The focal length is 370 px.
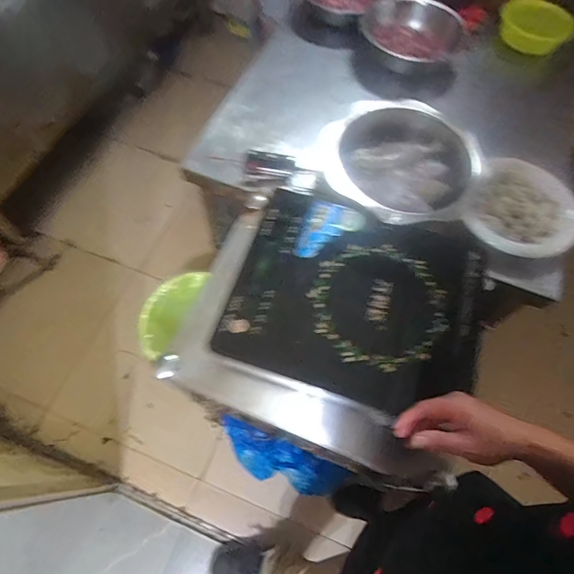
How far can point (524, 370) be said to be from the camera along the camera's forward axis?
1505 millimetres

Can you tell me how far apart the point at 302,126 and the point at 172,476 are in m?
1.14

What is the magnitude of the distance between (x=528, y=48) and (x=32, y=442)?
6.186 ft

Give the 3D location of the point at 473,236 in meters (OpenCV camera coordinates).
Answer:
(0.341, -0.093, 0.675)

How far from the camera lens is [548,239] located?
711 mm

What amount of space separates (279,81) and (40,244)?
3.824 ft

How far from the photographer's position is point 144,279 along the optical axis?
1.48 m

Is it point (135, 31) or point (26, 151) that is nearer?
point (26, 151)

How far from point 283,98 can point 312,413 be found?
71.3 centimetres

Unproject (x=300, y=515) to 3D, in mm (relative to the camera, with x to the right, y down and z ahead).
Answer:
(42, 736, 1191)

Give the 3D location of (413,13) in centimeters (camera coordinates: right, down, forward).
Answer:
(31.8, -68.6, 92.8)

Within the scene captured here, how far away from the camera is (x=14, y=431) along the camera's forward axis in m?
1.24

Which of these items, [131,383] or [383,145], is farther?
[131,383]

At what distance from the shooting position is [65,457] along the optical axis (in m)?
1.22

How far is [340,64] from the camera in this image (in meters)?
0.88

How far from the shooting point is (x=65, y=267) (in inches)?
59.26

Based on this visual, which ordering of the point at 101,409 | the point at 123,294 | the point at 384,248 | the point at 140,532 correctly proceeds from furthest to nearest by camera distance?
the point at 123,294 → the point at 101,409 → the point at 140,532 → the point at 384,248

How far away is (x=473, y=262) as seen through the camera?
642 millimetres

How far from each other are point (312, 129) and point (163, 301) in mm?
671

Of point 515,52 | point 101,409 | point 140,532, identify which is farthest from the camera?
point 101,409

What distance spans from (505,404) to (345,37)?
1421 mm

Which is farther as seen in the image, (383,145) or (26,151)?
(26,151)

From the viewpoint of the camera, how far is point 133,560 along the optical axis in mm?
1124
